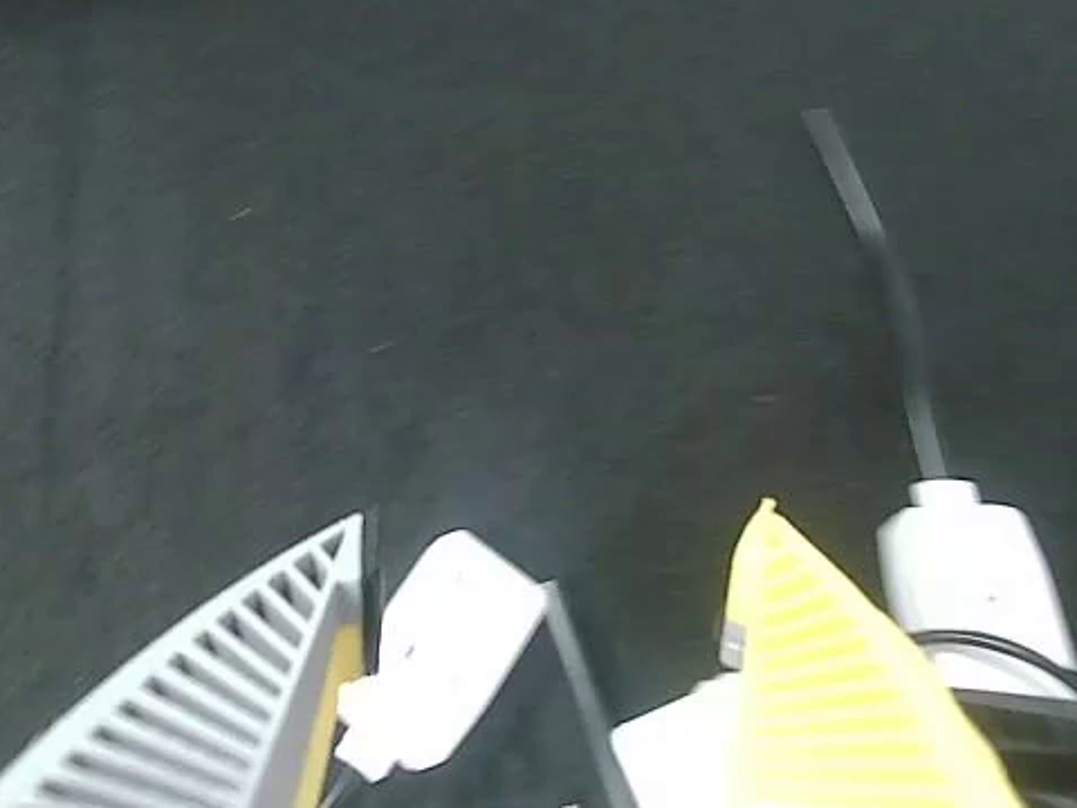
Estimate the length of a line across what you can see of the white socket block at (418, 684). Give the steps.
Real span ≈ 6.1 cm
Edges: (360, 772), (503, 557)
Span in the image = sqrt((503 - 360)^2 + (772 - 557)^2) = 258 px
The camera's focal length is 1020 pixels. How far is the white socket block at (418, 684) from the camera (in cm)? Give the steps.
Distance = focal length * real span / span in the image = 1020 * 6.1 / 258 = 24.1 cm
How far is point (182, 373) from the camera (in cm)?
28.7
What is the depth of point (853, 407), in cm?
28.4
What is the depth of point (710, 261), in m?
0.303
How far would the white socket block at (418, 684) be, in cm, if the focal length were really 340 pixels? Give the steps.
Distance = focal length * real span / span in the image = 340 * 6.1 / 258 = 8.0 cm
